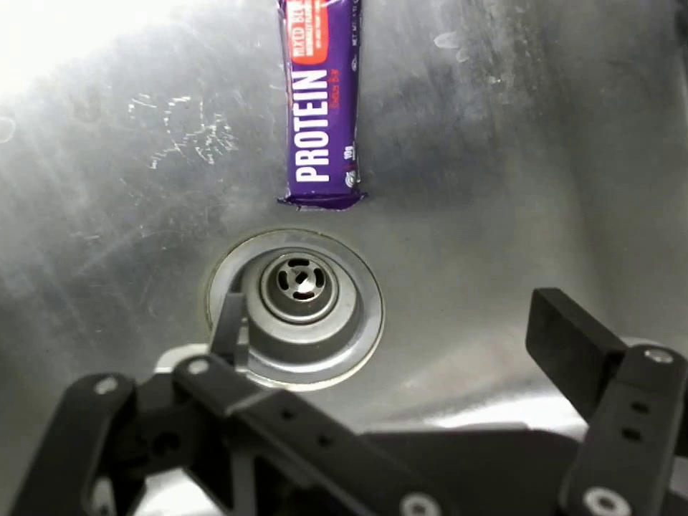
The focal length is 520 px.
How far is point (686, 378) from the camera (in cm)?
10.4
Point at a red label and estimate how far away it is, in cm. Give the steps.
Position in the image: (308, 52)
Opposite edges: (287, 32), (328, 32)
Size in the image = 328 − 287 = 41 px
Real size ≈ 2.0 cm
Depth = focal length × real size / size in the image = 520 × 2.0 / 41 = 25.4 cm
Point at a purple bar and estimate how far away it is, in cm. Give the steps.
Position in the image: (321, 22)
Opposite edges: (288, 105), (356, 104)
Size in the image = √((356 − 288)² + (105 − 104)²) = 68 px
Real size ≈ 3.5 cm
Depth = focal length × real size / size in the image = 520 × 3.5 / 68 = 26.8 cm
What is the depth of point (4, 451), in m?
0.314
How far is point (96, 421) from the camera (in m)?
0.095
